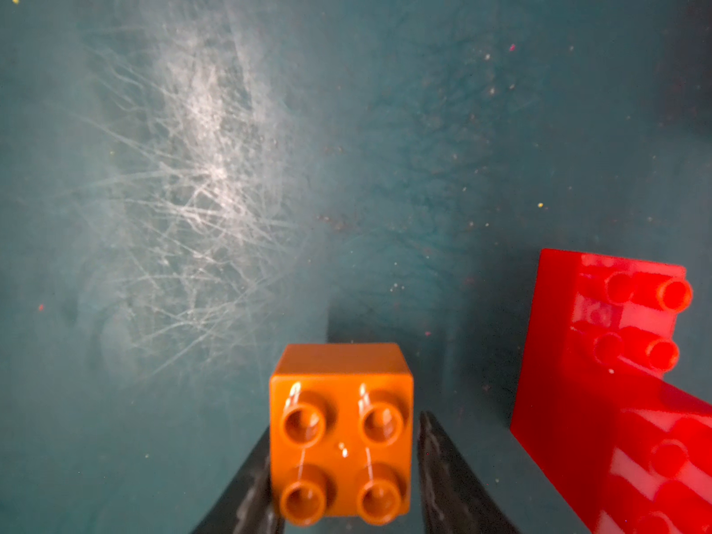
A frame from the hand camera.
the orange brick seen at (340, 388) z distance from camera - 2.7 in
